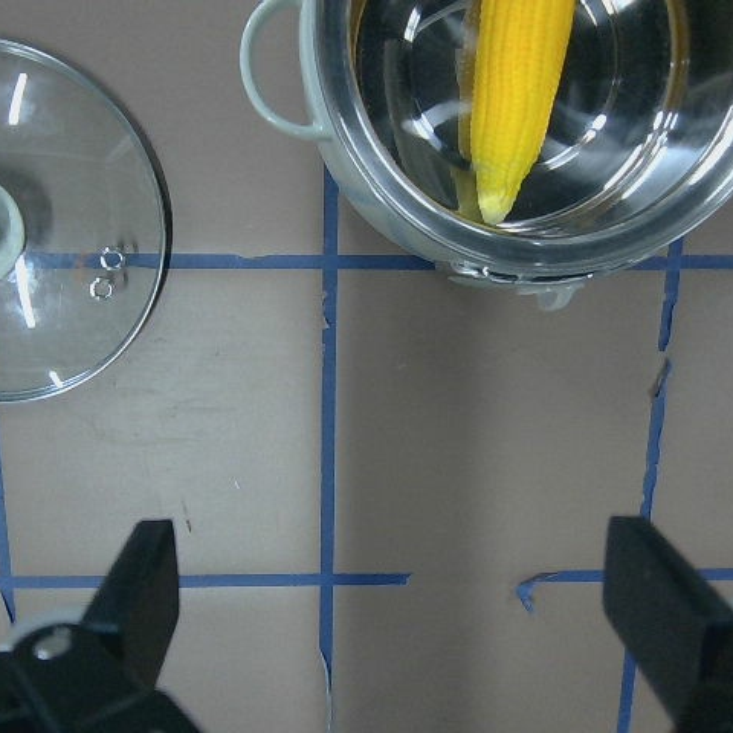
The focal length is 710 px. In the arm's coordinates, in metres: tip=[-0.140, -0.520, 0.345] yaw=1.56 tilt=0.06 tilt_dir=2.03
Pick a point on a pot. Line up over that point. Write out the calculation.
Pot: at (677, 87)
Spot straight below the gripper: (340, 331)
Gap right in the picture: about 0.189 m
Gap up in the picture: about 0.144 m
Picture right, in the arm's axes = (cos(yaw), sin(yaw)) = (cos(1.56), sin(1.56)) = (0.011, 1.000)
Picture up, in the arm's axes = (-sin(yaw), cos(yaw)) = (-1.000, 0.011)
Move = gap right * picture right + gap up * picture up = 0.189 * (0.011, 1.000) + 0.144 * (-1.000, 0.011) = (-0.142, 0.191) m
New position = tip + move = (-0.140, -0.520) + (-0.142, 0.191) = (-0.282, -0.329) m
Distance to move = sqrt((-0.142)^2 + 0.191^2) = 0.238 m
Lined up before the move (within 0.02 m)? 0.238 >= 0.02, so no
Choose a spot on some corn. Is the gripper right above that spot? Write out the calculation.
Corn: at (524, 34)
Spot straight below the gripper: (340, 331)
Gap right in the picture: about 0.096 m
Gap up in the picture: about 0.167 m
Picture right, in the arm's axes = (cos(yaw), sin(yaw)) = (cos(1.56), sin(1.56)) = (0.011, 1.000)
Picture up, in the arm's axes = (-sin(yaw), cos(yaw)) = (-1.000, 0.011)
Move = gap right * picture right + gap up * picture up = 0.096 * (0.011, 1.000) + 0.167 * (-1.000, 0.011) = (-0.166, 0.098) m
New position = tip + move = (-0.140, -0.520) + (-0.166, 0.098) = (-0.306, -0.422) m
Distance to move = sqrt((-0.166)^2 + 0.098^2) = 0.193 m
Lined up (within 0.02 m)? 0.193 >= 0.02, so no
